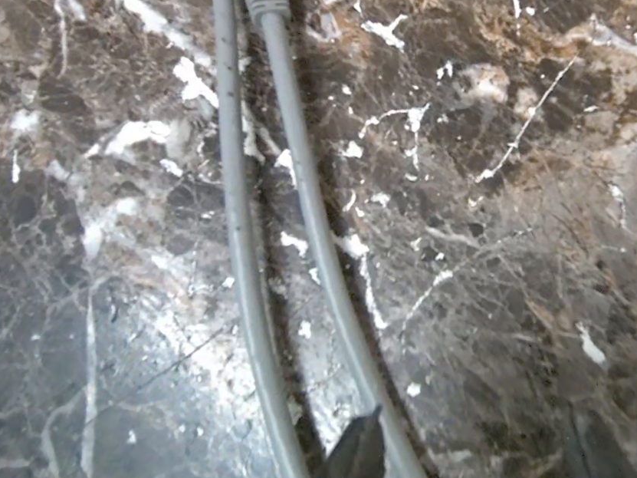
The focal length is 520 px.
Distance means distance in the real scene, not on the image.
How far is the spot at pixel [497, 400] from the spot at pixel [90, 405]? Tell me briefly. About 112 millimeters, straight-line.
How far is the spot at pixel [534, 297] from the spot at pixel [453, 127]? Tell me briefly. About 51 millimeters, straight-line.
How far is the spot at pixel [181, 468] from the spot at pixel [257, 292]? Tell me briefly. About 49 millimeters, straight-line.
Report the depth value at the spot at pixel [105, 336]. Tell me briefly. About 176 millimeters from the camera.
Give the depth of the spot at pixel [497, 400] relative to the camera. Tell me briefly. Somewhere near 139 millimeters.
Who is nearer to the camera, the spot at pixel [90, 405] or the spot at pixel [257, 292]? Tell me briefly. The spot at pixel [257, 292] is closer.
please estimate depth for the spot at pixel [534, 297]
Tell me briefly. 136 millimeters.
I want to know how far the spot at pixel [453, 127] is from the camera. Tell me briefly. It's 147 millimeters away.
